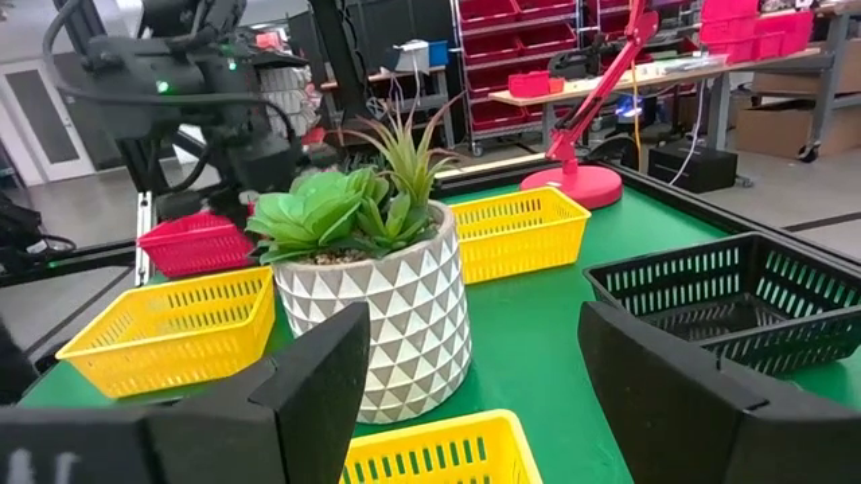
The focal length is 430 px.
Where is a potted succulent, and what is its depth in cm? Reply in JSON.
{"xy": [359, 234], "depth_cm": 28.3}
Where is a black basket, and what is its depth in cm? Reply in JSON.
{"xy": [740, 293], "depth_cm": 37.2}
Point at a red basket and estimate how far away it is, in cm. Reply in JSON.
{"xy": [195, 244], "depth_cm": 60.0}
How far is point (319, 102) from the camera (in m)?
3.126
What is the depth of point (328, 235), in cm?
26.8
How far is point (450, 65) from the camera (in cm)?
455.8
